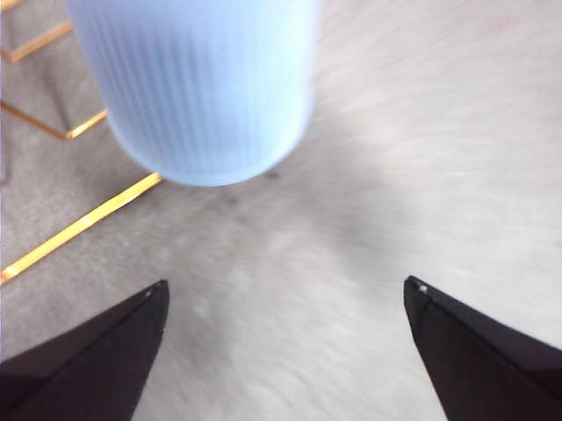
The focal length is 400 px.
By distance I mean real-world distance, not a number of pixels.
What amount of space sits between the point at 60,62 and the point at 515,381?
241mm

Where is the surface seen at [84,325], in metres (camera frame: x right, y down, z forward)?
(-0.049, 0.028, 0.098)

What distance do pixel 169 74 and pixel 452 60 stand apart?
182 millimetres

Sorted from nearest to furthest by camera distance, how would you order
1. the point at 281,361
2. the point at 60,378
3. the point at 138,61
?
the point at 60,378 < the point at 138,61 < the point at 281,361

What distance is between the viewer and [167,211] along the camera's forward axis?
20.4cm

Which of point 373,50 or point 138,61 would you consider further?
point 373,50

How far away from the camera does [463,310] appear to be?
10.5cm

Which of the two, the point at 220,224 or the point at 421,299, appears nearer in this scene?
the point at 421,299

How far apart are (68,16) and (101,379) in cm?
20.6

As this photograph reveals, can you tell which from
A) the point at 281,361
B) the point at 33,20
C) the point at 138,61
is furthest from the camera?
the point at 33,20

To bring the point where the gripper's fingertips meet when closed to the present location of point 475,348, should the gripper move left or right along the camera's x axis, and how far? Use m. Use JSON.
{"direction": "right", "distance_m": 0.044}

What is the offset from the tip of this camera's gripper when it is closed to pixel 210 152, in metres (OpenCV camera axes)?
(-0.028, -0.048, 0.012)

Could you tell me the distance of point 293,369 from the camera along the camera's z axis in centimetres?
19.4

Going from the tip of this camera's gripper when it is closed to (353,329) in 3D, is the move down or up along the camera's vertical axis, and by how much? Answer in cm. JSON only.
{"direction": "down", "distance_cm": 3.2}

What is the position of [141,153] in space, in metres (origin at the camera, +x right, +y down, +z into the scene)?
(-0.055, -0.022, 0.151)

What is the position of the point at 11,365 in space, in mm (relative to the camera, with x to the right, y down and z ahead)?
(-55, 31, 79)

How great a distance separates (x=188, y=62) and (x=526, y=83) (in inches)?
8.18

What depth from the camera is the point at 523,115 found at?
22.7 centimetres

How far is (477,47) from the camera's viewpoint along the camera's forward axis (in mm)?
233

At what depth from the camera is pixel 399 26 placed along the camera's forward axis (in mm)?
232

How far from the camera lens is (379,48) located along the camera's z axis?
0.229 meters

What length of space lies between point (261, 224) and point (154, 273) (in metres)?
0.058

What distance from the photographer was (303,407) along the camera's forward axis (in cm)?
19.2

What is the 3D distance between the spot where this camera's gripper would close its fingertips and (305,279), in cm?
7.0

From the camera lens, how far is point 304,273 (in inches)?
7.98

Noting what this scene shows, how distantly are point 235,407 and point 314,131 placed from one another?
0.477 ft

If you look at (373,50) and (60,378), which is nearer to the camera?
(60,378)
